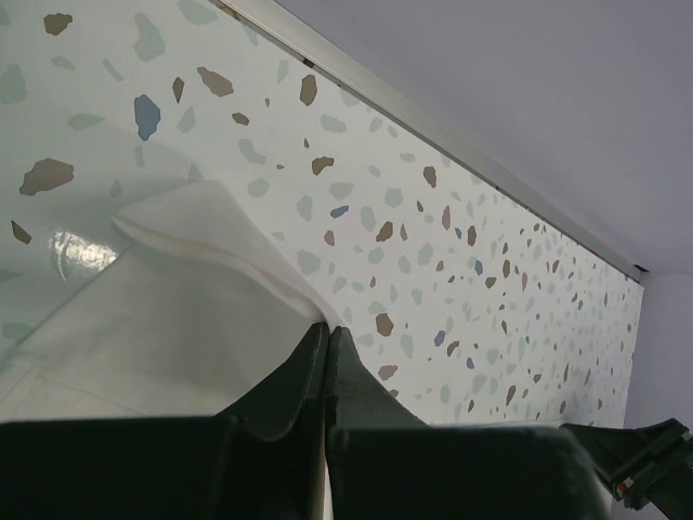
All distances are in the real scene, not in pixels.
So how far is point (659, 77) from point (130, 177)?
Roughly 30.4 cm.
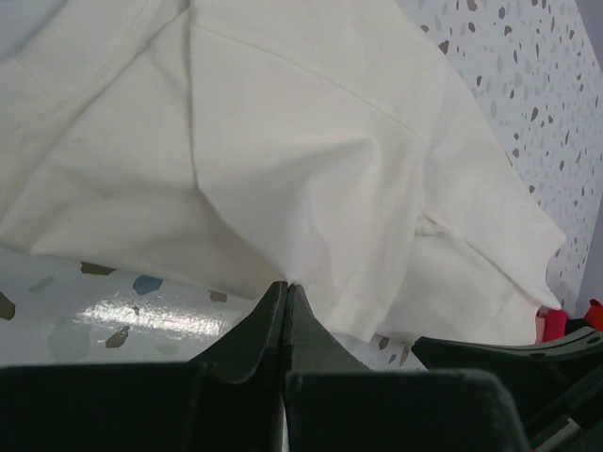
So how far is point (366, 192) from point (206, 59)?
Roughly 14.2 cm.
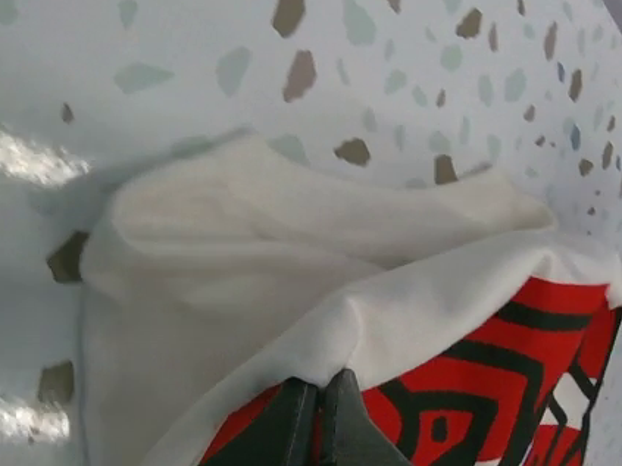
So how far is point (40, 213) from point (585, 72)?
Roughly 31.9 cm.
